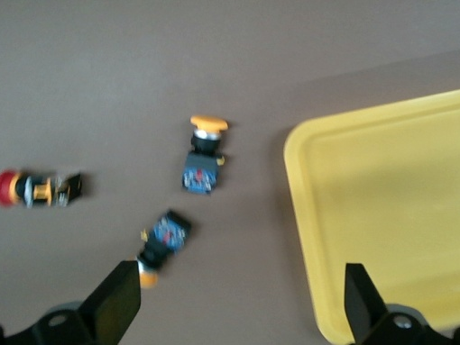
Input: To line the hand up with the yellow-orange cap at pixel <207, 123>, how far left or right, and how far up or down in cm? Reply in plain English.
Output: 5 cm to the left and 6 cm up, then it's aligned.
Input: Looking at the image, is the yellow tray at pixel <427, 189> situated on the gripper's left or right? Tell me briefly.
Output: Easy: right.
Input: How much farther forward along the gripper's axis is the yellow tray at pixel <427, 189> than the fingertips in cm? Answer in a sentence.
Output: That'd be 23 cm.
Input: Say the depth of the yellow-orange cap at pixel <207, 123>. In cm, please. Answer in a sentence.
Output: The yellow-orange cap at pixel <207, 123> sits about 35 cm away.
